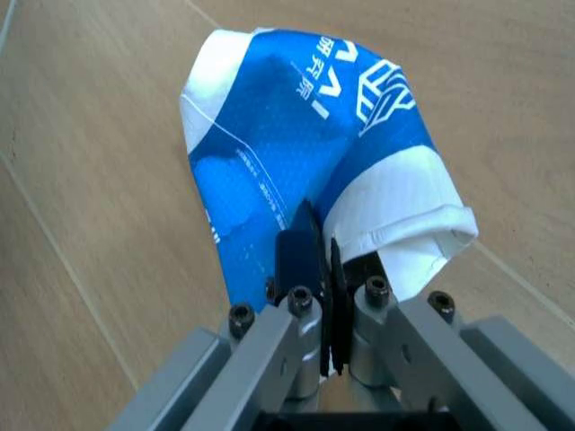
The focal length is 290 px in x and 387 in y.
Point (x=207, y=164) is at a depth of 16.3 cm.
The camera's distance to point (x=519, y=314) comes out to 13.4 cm.
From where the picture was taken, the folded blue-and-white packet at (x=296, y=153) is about 14.5 cm away.
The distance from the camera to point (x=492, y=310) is 13.6 cm.
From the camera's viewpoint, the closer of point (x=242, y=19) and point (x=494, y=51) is point (x=494, y=51).
